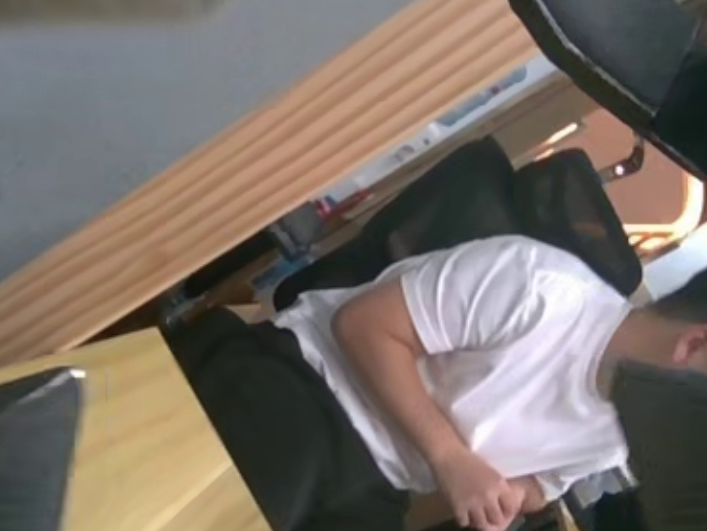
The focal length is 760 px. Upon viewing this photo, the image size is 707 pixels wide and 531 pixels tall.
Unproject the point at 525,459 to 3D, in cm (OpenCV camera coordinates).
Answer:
(22.7, 25.8, 100.5)

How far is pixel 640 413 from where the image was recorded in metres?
0.101

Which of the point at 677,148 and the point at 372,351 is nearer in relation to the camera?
the point at 677,148

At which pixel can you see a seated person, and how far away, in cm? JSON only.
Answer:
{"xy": [501, 363], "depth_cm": 98.5}

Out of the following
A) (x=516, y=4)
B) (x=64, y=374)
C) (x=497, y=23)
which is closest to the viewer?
(x=64, y=374)

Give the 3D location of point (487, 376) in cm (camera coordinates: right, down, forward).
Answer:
(17.1, 14.5, 98.6)

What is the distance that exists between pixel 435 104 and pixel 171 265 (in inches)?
5.28

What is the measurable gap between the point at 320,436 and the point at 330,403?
0.047m

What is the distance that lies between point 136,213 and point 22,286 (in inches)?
2.71

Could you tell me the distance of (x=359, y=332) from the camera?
3.232ft

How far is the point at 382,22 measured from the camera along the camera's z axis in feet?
1.007

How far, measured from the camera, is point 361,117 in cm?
31.6

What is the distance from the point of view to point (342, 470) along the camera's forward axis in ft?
3.079

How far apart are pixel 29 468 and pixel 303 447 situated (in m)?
0.843

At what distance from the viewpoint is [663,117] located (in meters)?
0.173

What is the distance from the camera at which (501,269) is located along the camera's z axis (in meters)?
0.999

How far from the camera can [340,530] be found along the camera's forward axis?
940mm

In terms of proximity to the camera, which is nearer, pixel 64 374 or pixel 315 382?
pixel 64 374
